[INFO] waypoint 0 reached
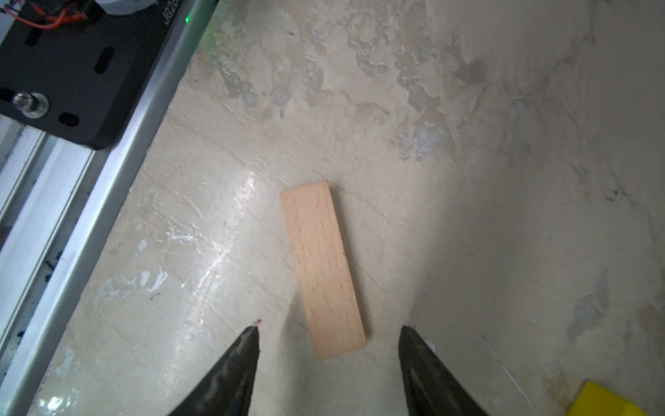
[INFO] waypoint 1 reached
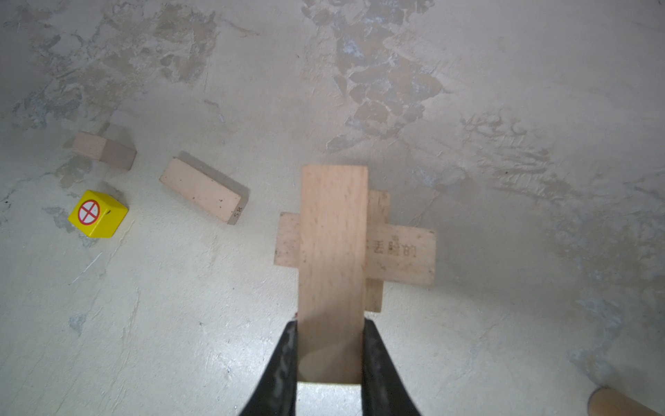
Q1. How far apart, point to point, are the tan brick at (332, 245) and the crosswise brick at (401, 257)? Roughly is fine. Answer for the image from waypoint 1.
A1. roughly 4 cm

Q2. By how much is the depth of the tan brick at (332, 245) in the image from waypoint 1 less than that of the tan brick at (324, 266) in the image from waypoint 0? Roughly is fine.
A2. 3 cm

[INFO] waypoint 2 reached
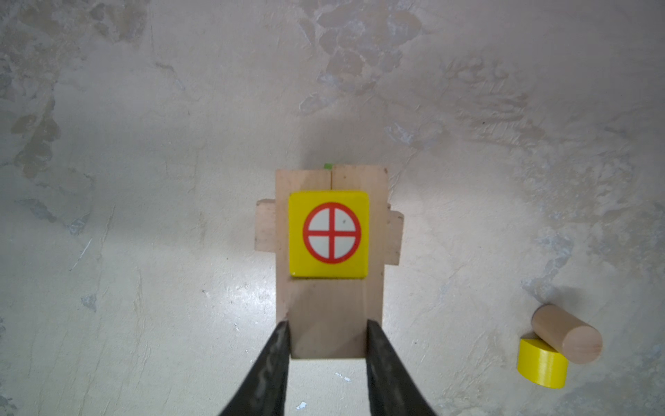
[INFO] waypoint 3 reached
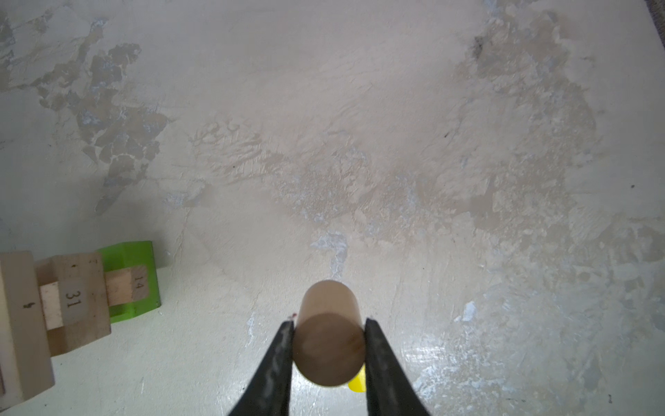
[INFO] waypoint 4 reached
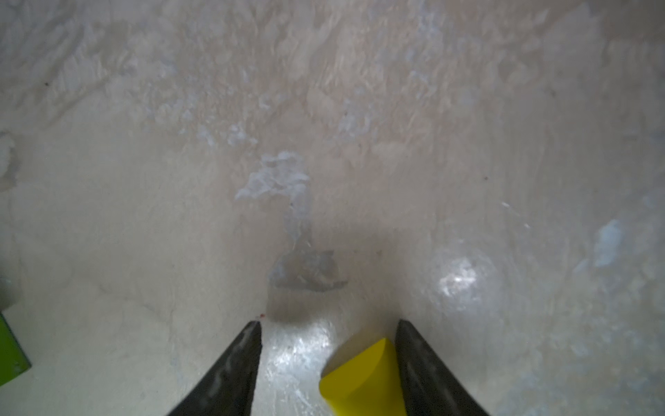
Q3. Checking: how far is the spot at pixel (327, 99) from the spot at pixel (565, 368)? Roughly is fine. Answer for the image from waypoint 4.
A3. roughly 13 cm

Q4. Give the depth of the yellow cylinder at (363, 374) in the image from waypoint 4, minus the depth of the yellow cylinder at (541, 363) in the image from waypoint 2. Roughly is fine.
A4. -11 cm

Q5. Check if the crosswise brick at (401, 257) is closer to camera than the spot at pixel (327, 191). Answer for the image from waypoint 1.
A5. no

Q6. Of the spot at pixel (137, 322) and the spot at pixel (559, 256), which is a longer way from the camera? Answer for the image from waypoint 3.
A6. the spot at pixel (137, 322)

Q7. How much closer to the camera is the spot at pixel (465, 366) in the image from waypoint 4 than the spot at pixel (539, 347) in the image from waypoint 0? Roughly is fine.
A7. 3 cm

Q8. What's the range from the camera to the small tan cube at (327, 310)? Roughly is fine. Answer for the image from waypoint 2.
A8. roughly 9 cm

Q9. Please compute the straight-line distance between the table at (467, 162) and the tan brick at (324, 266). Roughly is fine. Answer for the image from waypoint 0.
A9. roughly 10 cm

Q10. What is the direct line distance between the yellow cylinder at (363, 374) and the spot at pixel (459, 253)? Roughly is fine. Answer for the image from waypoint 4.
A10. roughly 6 cm

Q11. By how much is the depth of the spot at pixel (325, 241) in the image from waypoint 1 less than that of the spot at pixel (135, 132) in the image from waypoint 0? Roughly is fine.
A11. 5 cm

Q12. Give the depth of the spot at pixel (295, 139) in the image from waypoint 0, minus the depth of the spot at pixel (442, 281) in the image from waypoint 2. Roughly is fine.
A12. -7 cm

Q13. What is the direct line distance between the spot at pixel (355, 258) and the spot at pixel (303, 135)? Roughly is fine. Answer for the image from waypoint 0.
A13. roughly 7 cm

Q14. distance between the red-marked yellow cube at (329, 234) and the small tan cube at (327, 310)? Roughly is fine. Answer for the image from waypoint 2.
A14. roughly 3 cm

